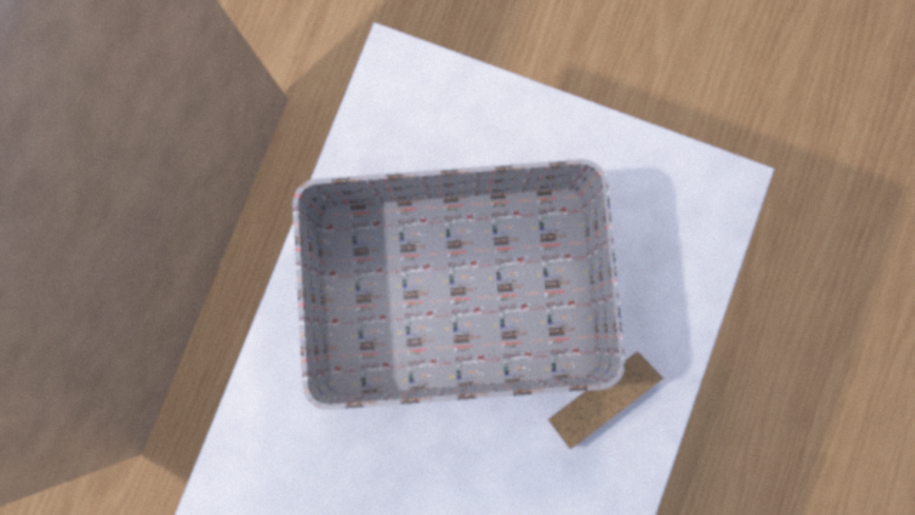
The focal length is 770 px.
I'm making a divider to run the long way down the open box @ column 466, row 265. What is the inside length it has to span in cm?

32.8

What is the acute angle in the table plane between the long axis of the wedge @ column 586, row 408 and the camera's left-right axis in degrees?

37

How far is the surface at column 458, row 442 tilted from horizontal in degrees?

0

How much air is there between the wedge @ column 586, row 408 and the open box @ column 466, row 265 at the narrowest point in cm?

0.9

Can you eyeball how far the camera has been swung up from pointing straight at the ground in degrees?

6

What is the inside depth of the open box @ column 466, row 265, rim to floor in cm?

14.3

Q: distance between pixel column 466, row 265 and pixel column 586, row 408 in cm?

22.8

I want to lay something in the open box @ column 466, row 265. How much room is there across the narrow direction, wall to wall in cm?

23.4

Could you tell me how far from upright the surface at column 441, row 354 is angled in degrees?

90

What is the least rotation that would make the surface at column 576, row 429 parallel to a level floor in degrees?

40

